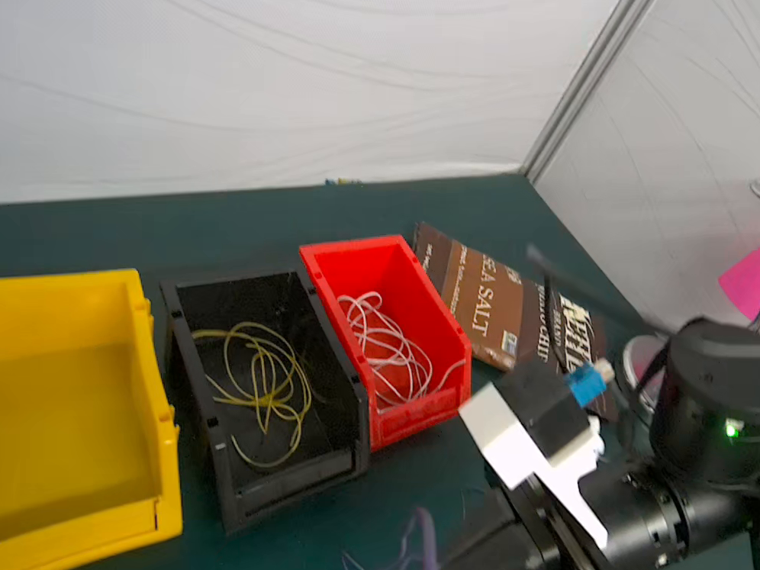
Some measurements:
Operator: Moving the red bin located at x=417, y=417 toward the black bin located at x=290, y=500: is that a move to the left or to the right in this view?
1. left 2. right
Robot: 1.
Operator: Is the black bin located at x=290, y=500 less than 7 centimetres wide from edge to edge?
1. Yes 2. No
Robot: 2.
